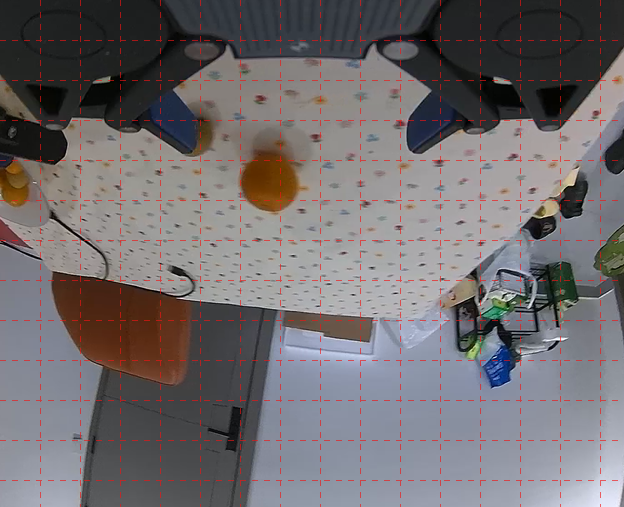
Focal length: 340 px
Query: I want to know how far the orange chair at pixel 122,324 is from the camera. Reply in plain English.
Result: 0.697 m, roughly.
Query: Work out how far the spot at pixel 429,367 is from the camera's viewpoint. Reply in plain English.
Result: Around 1.670 m.
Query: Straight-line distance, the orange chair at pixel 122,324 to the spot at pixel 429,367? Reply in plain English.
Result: 1.510 m
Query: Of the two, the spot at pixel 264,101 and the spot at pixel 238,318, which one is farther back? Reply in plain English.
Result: The farther one is the spot at pixel 238,318.
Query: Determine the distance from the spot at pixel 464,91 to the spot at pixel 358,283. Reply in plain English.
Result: Approximately 0.359 m.
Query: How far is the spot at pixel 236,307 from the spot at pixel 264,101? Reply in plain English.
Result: Roughly 1.645 m in a straight line.
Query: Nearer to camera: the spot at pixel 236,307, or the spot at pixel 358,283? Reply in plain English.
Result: The spot at pixel 358,283 sits closer.
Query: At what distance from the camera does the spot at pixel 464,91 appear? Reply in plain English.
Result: Approximately 0.070 m.
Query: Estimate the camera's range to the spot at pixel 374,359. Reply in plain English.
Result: The spot at pixel 374,359 sits about 1.683 m away.
